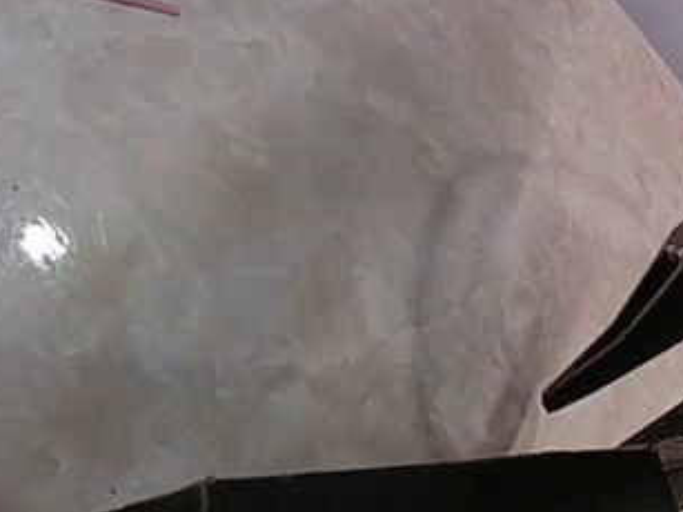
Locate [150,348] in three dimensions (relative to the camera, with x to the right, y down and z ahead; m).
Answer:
(-0.050, 0.025, 0.202)

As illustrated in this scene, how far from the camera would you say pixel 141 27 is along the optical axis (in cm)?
24.5

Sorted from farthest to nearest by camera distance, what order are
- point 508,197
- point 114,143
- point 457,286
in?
point 508,197
point 457,286
point 114,143

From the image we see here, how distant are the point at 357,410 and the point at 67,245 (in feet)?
0.325

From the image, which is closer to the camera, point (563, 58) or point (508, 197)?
point (508, 197)

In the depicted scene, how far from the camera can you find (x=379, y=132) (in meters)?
0.298

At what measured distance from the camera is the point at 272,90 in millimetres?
272

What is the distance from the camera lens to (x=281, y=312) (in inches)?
9.20

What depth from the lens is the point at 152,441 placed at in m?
0.191

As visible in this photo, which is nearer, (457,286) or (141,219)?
(141,219)

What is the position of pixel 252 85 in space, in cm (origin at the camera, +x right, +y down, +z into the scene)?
(-3.0, -5.9, 26.5)

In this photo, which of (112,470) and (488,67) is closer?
(112,470)

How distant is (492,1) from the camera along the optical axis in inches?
16.08

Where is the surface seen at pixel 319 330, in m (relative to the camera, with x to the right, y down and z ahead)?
(-0.007, 0.023, 0.240)

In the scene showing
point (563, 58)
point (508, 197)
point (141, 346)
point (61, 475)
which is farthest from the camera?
point (563, 58)

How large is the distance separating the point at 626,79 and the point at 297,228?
1.065 feet

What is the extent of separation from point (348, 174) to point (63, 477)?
0.485ft

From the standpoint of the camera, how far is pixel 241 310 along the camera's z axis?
225 mm

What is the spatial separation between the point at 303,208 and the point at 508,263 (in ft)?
0.329

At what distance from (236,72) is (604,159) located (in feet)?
0.757

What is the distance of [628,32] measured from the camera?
52.8cm

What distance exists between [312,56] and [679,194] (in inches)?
11.05

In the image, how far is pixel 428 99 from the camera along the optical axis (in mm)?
328
